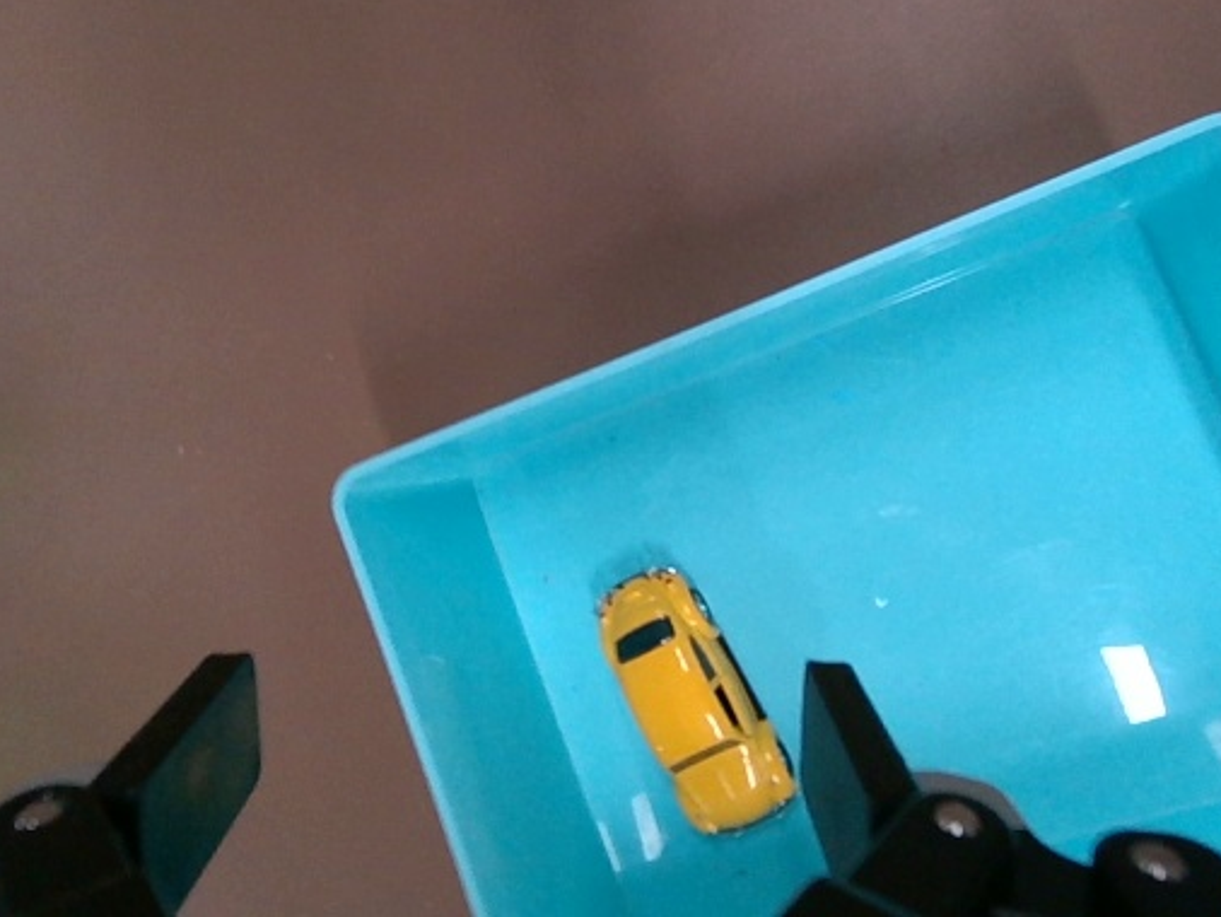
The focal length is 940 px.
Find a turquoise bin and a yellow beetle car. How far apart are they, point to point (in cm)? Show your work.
Turquoise bin: pixel (1173, 387), depth: about 35.1 cm
Yellow beetle car: pixel (696, 701), depth: about 35.9 cm
Difference across the image: about 21.7 cm
Depth difference = 35.9 - 35.1 = 0.8 cm
Distance = sqrt(difference across the image^2 + depth difference^2) = sqrt(21.7^2 + 0.8^2) = 21.7 cm
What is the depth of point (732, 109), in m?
0.398
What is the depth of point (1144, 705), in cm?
34.8
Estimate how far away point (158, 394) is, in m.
0.467
